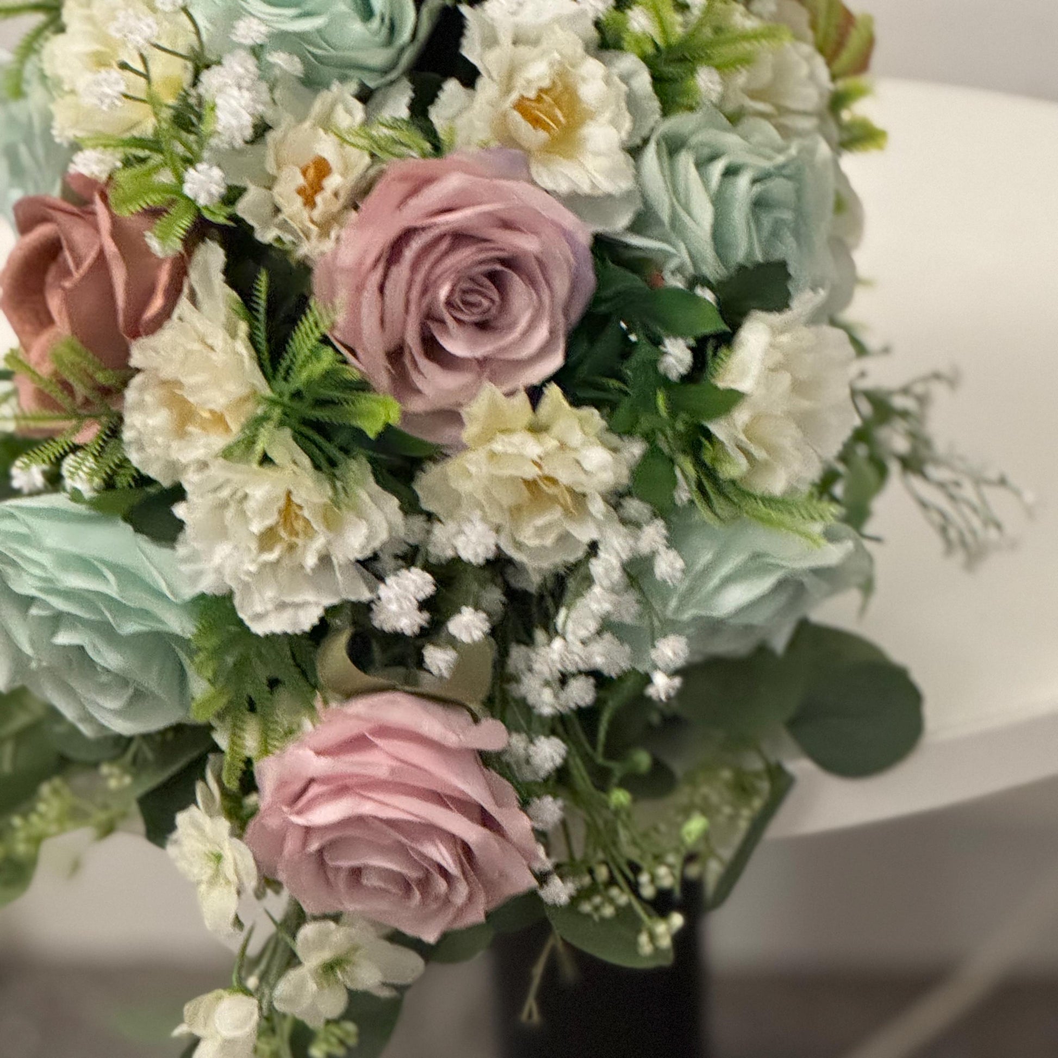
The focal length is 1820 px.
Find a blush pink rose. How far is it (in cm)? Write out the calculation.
Pixel: (394, 818)
Endpoints: (259, 786), (534, 847)
Size in pixels = √((534 − 259)² + (847 − 786)²) = 282 px
Physical size ≈ 7.3 cm
Distance = focal length × physical size / size in pixels = 1820 × 7.3 / 282 = 47.1 cm
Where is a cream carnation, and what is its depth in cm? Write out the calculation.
Pixel: (193, 378)
Endpoints: (163, 484), (222, 251)
Size in pixels = √((222 − 163)² + (484 − 251)²) = 240 px
Physical size ≈ 6.2 cm
Distance = focal length × physical size / size in pixels = 1820 × 6.2 / 240 = 47.0 cm
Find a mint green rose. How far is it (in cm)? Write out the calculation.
Pixel: (744, 585)
Endpoints: (615, 629), (866, 551)
Size in pixels = √((866 − 615)² + (629 − 551)²) = 263 px
Physical size ≈ 7.3 cm
Distance = focal length × physical size / size in pixels = 1820 × 7.3 / 263 = 50.5 cm
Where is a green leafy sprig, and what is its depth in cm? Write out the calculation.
Pixel: (309, 393)
Endpoints: (258, 275), (347, 464)
Size in pixels = √((347 − 258)² + (464 − 275)²) = 209 px
Physical size ≈ 5.4 cm
Distance = focal length × physical size / size in pixels = 1820 × 5.4 / 209 = 47.0 cm
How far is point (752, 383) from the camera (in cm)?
47.6
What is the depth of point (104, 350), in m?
0.494
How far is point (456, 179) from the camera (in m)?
0.462
